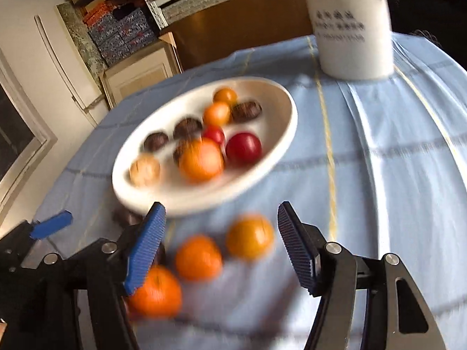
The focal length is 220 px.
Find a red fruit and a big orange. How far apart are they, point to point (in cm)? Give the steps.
Red fruit: at (243, 149), depth ~ 20.9 cm
Big orange: at (199, 260), depth ~ 14.8 cm
Difference in the image plane ~ 9.2 cm
Depth difference = 20.9 - 14.8 = 6.1 cm
Total distance = sqrt(difference in the image plane**2 + depth difference**2) = sqrt(9.2**2 + 6.1**2) = 11.0 cm
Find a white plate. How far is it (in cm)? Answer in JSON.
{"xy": [274, 126], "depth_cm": 25.6}
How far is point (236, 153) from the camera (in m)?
0.212
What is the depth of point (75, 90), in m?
1.191
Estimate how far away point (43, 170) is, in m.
0.961
